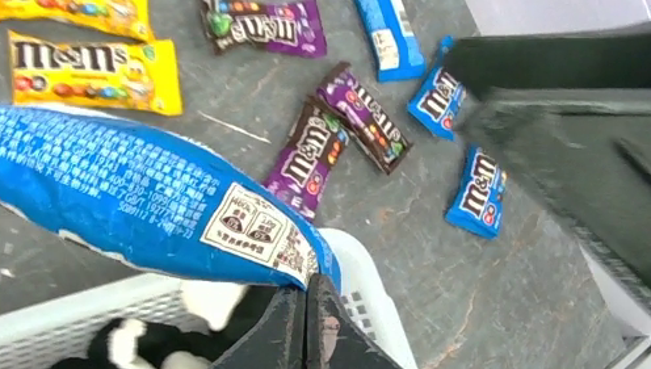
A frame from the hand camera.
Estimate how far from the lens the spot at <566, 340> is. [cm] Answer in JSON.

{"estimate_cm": 63.5}

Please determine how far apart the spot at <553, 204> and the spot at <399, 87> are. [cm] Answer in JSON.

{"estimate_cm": 49.4}

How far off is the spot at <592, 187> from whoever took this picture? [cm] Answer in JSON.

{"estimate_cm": 14.2}

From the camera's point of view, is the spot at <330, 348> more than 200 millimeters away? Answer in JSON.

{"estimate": false}

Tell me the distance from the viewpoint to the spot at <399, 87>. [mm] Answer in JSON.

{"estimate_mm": 626}

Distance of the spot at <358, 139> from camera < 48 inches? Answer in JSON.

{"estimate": true}

